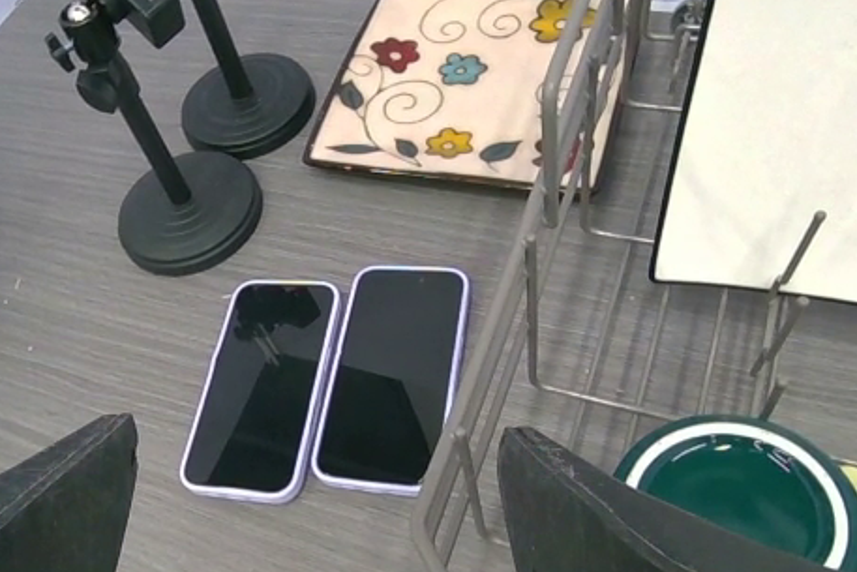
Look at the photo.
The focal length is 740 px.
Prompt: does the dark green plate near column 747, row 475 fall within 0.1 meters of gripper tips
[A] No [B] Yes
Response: [A] No

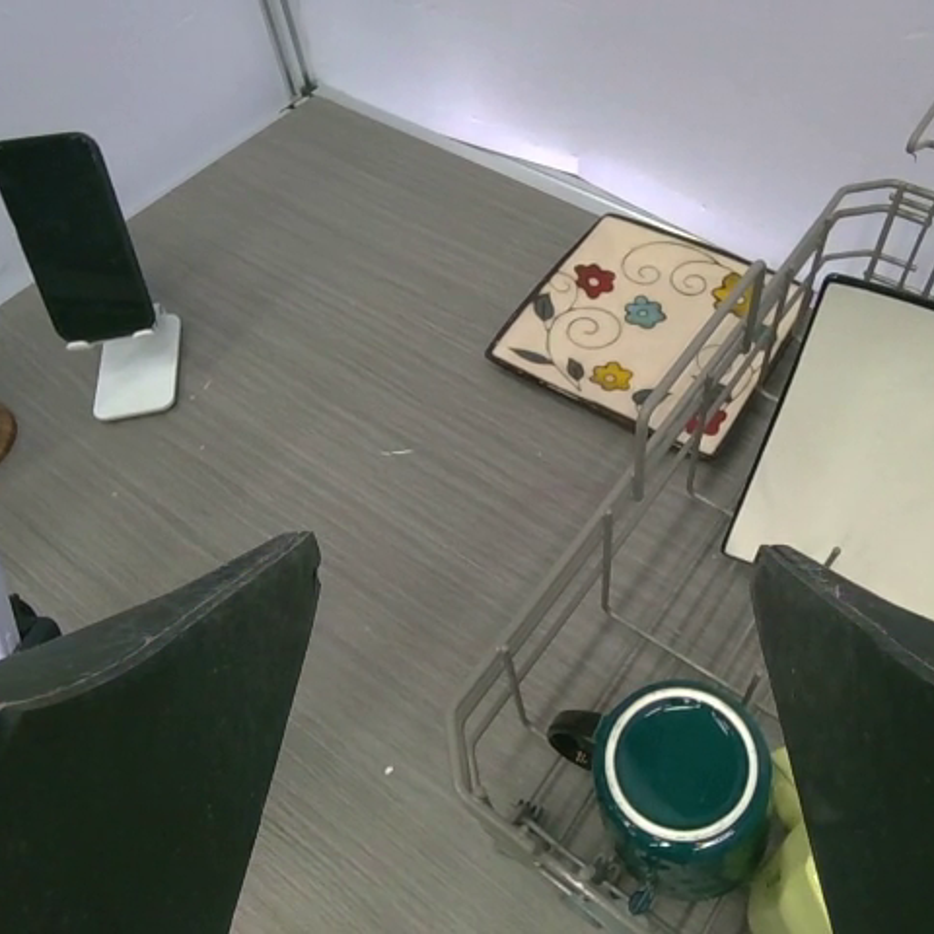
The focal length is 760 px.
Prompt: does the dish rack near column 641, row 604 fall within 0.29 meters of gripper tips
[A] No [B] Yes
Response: [A] No

